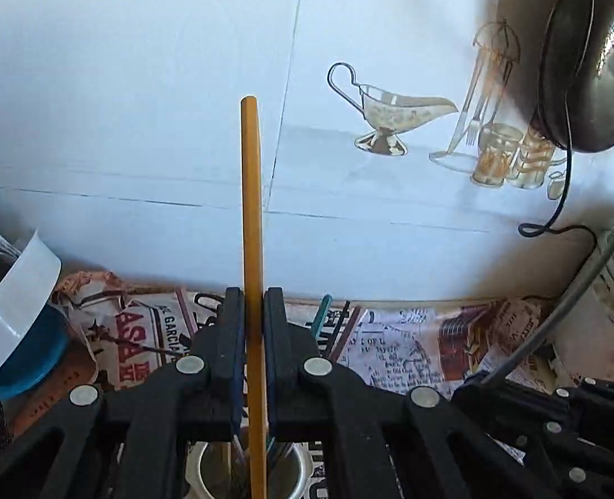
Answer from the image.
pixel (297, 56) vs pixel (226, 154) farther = Pixel (226, 154).
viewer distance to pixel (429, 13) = 23.2 cm.
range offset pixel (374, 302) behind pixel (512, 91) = 16.8 cm.
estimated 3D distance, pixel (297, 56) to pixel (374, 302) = 32.1 cm.
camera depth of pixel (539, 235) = 43.4 cm.
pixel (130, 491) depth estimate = 4.5 cm.
